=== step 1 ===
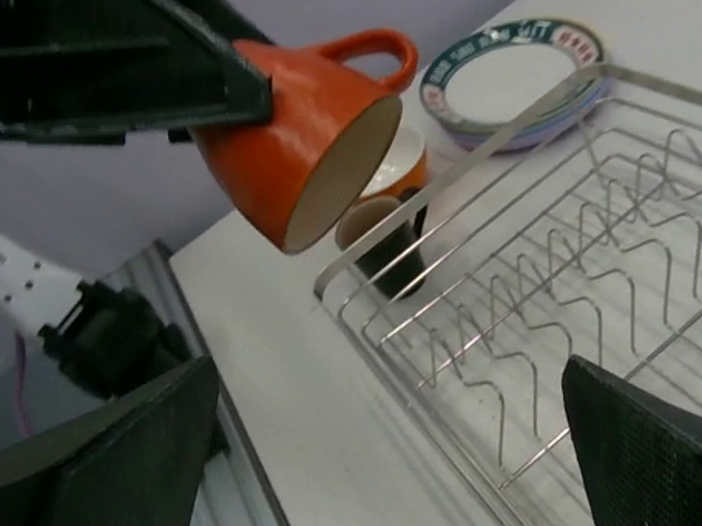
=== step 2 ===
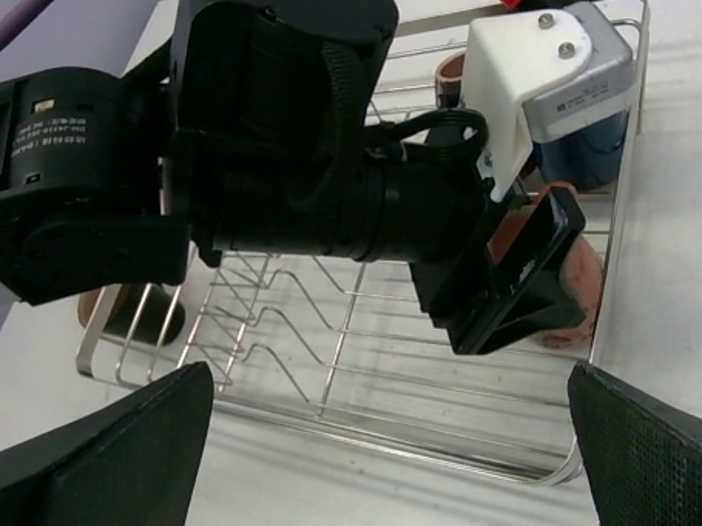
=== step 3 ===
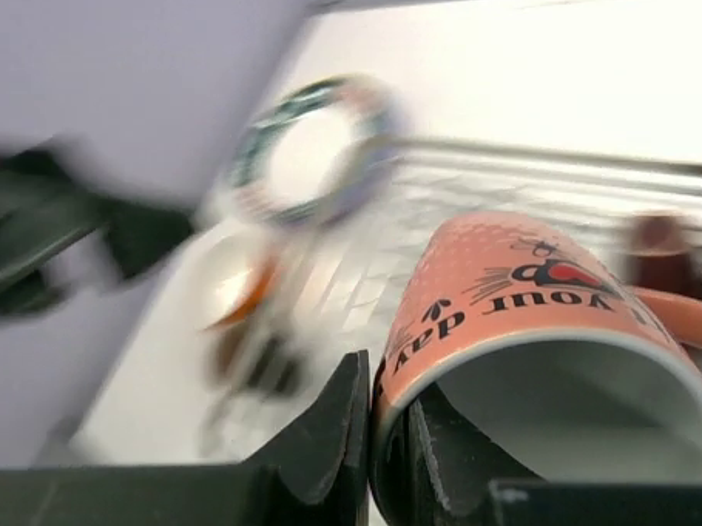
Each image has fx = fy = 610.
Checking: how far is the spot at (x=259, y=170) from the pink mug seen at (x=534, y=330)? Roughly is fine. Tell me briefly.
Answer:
Roughly 71 cm in a straight line.
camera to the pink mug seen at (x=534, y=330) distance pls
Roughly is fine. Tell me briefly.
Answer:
10 cm, roughly.
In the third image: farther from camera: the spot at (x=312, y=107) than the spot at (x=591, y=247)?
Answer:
yes
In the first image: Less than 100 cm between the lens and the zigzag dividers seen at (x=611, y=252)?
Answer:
yes
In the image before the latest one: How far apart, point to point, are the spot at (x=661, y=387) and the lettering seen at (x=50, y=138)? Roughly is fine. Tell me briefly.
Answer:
approx 35 cm
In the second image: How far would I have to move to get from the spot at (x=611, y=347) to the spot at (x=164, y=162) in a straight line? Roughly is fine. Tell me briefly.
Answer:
30 cm or so.
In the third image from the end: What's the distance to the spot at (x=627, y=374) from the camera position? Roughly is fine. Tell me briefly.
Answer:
42 cm from the camera.
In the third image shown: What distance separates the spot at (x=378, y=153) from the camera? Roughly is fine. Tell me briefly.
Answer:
About 68 cm from the camera.
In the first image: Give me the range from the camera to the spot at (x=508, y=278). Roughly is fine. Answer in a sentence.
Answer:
The camera is 53 cm from the spot at (x=508, y=278).
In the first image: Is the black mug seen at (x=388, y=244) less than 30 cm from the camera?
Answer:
no
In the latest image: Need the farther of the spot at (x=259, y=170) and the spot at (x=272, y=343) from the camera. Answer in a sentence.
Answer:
The spot at (x=259, y=170) is more distant.
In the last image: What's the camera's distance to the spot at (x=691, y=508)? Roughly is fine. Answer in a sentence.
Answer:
The camera is 3 cm from the spot at (x=691, y=508).
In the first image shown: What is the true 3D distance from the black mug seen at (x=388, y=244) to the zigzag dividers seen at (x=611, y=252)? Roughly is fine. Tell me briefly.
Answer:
Looks like 19 cm.
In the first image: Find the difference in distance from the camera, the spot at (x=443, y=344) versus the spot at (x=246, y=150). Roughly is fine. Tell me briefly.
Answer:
Looks like 33 cm.
